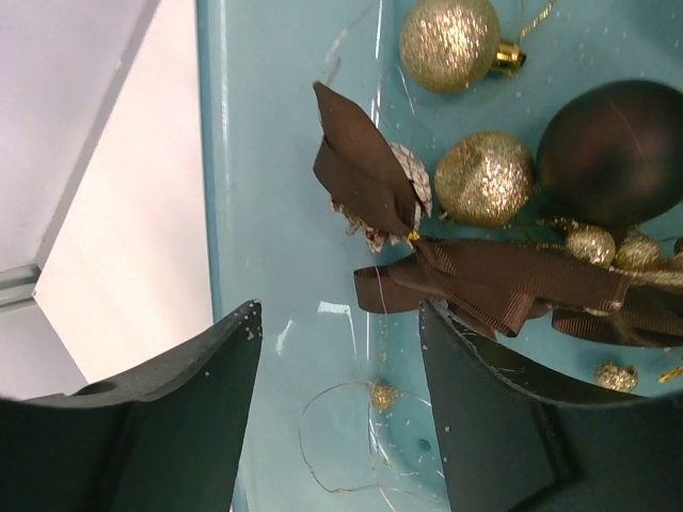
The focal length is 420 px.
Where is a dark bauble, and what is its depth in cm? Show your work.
Position in the image: (610, 149)
Edge pixels: (609, 83), (609, 228)
Apparent span = 228 - 83 = 145 px
Physical span ≈ 4.5 cm
Distance = focal length × physical span / apparent span = 420 × 4.5 / 145 = 13.0 cm
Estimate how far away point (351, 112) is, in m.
0.155
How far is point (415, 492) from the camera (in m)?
0.227
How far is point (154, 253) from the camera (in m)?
0.303
